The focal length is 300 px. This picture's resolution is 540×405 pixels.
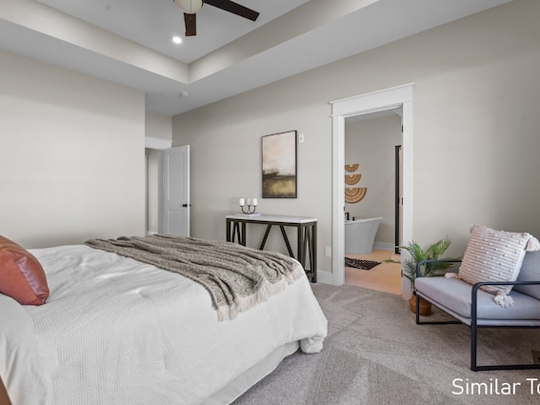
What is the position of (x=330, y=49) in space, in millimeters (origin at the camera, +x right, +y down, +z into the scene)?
(663, -1664, 3233)

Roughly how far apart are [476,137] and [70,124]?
4529mm

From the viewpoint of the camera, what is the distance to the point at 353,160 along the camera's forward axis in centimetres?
658

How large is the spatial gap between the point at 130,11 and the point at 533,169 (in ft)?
12.9

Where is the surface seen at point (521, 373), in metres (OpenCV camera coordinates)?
(1.49, 1.01, 1.73)

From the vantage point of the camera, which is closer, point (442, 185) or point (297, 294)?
point (297, 294)

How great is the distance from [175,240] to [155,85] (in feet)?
8.66

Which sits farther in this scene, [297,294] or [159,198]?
[159,198]

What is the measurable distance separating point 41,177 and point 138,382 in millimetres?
3424

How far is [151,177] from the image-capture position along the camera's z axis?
23.3 feet

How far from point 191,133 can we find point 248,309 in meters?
4.44

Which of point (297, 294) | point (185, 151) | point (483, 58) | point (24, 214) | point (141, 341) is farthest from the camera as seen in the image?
point (185, 151)

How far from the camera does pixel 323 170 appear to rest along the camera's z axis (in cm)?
367

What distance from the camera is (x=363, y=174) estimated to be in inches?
254

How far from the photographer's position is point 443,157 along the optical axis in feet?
9.21

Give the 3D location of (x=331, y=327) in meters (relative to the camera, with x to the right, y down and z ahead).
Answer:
(0.50, 1.00, 2.39)

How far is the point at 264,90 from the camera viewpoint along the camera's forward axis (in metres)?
4.27

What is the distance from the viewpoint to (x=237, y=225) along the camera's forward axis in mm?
4292

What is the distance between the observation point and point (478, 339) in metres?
2.14

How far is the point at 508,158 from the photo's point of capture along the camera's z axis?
2.47 metres

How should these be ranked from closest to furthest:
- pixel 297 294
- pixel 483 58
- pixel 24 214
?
pixel 297 294 → pixel 483 58 → pixel 24 214

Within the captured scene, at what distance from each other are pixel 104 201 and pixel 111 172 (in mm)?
407

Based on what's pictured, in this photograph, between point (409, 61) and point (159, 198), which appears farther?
point (159, 198)
